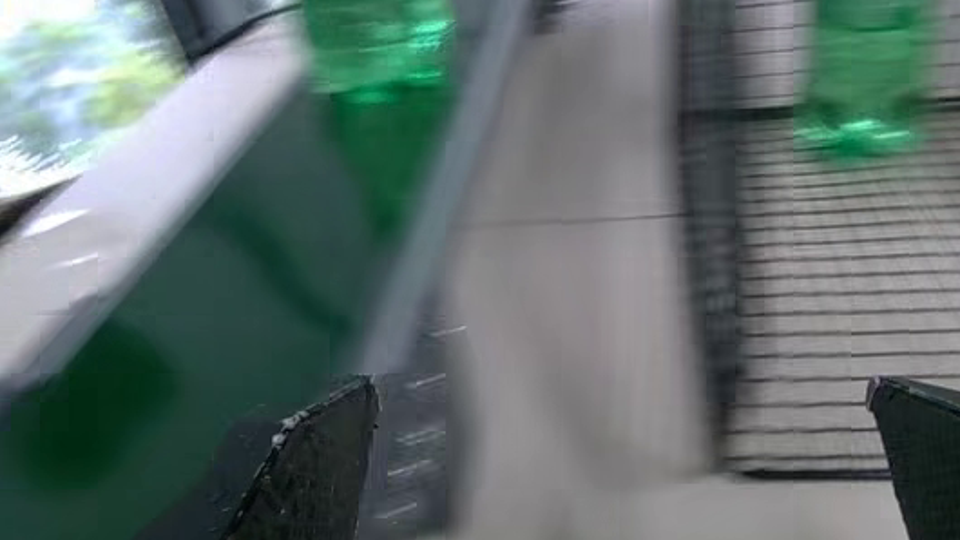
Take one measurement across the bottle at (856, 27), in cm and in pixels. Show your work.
Real size ≈ 5.2 cm
Edge pixels: (815, 22), (930, 37)
Size in the image = √((930 − 815)² + (37 − 22)²) = 116 px
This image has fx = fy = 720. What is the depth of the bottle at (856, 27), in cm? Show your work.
Depth = focal length × real size / size in the image = 720 × 5.2 / 116 = 32.3 cm
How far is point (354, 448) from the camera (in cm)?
9.4
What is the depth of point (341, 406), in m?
0.089
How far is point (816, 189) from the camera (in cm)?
35.0
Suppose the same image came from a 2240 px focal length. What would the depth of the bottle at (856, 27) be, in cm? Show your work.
Depth = focal length × real size / size in the image = 2240 × 5.2 / 116 = 100.4 cm
